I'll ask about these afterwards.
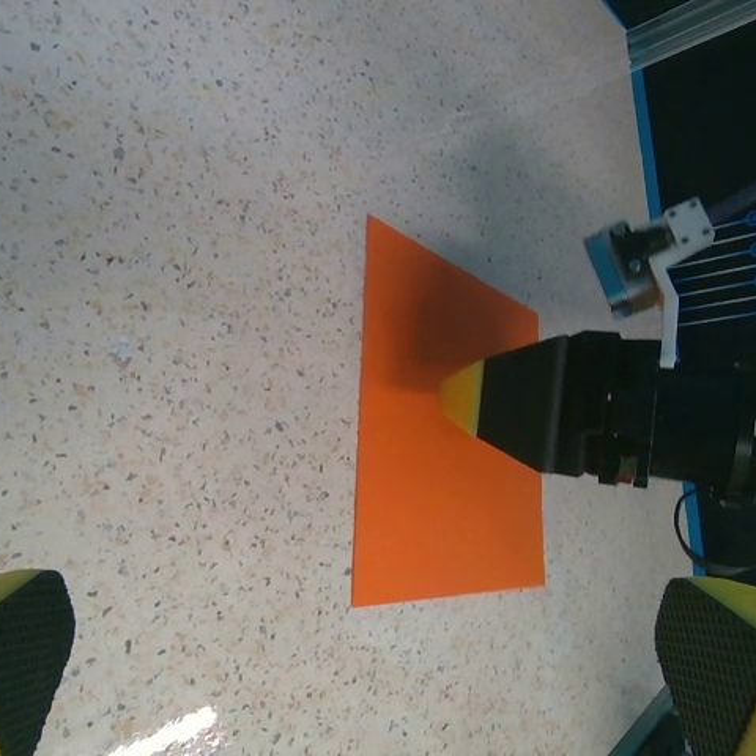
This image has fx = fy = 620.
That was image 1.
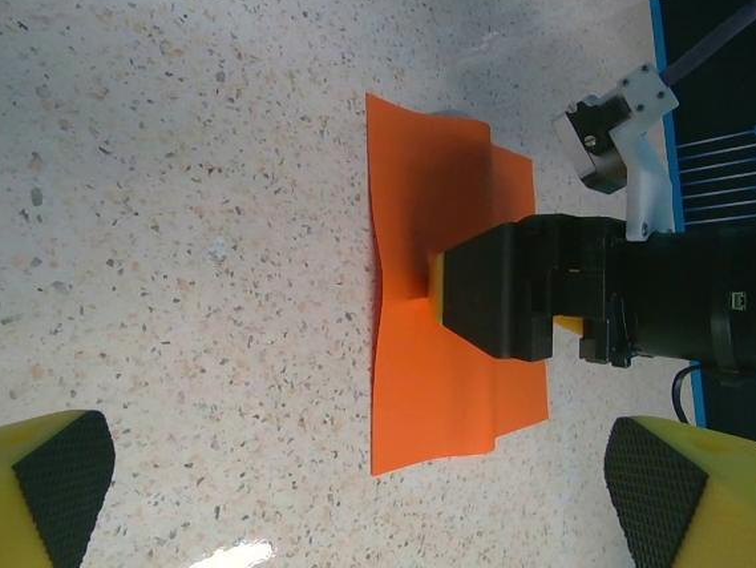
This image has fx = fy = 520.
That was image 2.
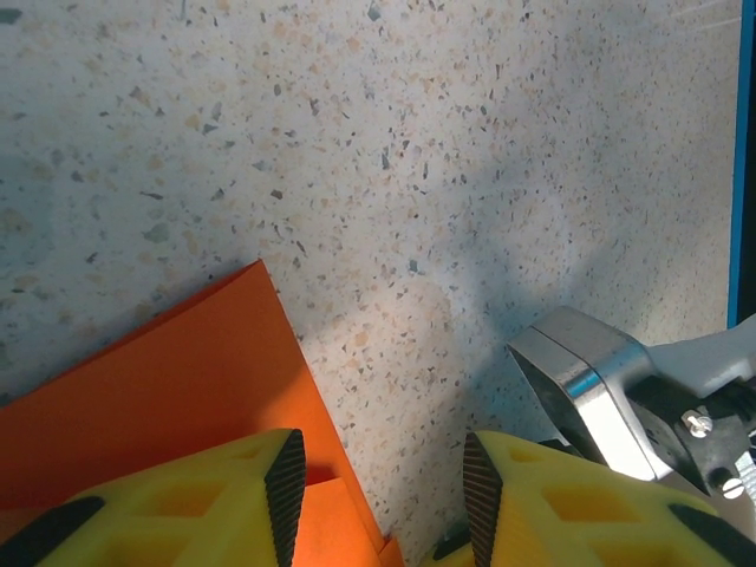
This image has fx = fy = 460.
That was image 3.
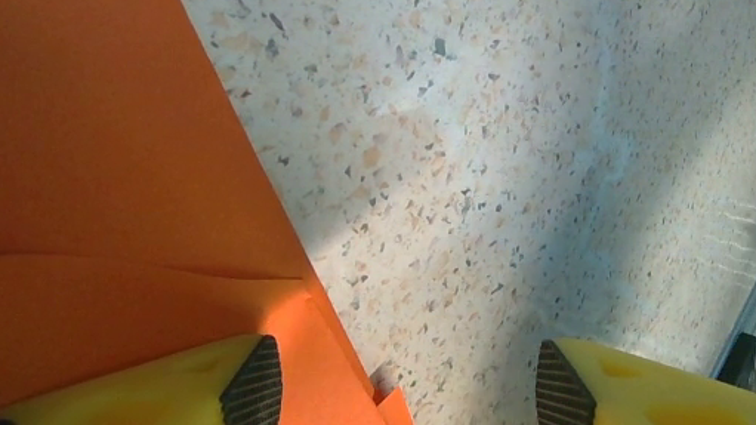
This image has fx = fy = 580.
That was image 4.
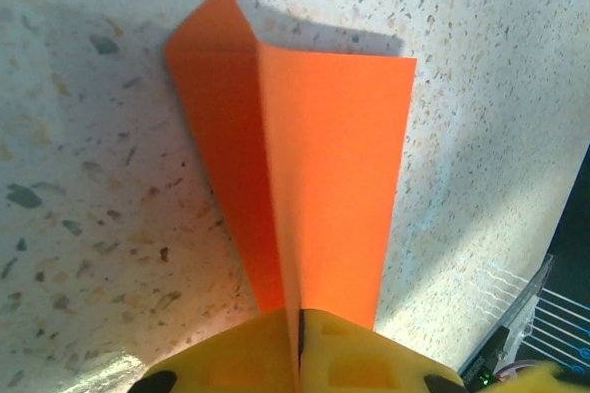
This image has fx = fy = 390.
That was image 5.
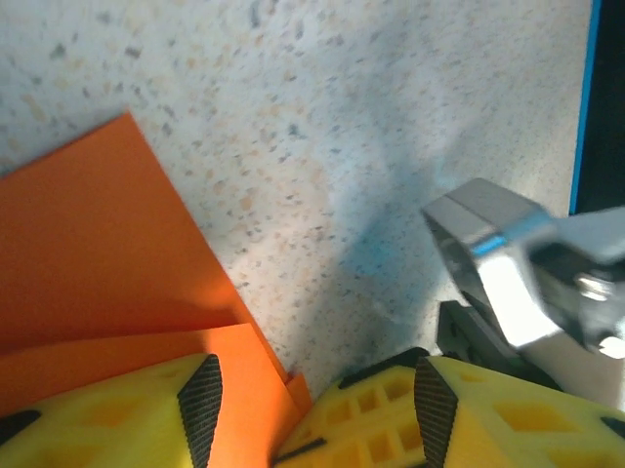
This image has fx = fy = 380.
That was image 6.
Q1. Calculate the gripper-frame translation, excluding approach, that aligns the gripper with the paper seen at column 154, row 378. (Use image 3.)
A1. 0.044m to the left, then 0.017m up

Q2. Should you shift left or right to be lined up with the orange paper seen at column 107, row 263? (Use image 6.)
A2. left

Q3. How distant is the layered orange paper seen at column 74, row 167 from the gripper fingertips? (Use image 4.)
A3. 0.057m

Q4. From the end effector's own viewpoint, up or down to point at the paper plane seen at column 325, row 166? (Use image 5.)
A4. up

